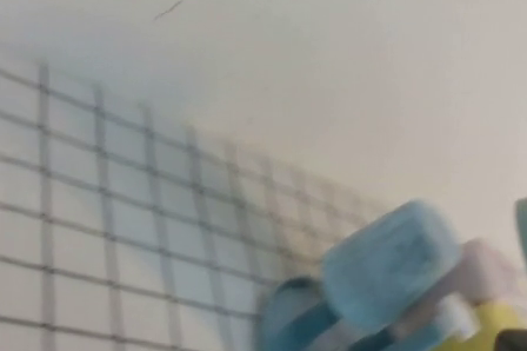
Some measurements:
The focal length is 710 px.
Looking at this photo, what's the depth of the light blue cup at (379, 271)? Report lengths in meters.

0.523 m.

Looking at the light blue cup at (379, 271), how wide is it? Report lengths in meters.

0.065 m.

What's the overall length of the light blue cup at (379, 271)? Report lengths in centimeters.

10.7 cm.

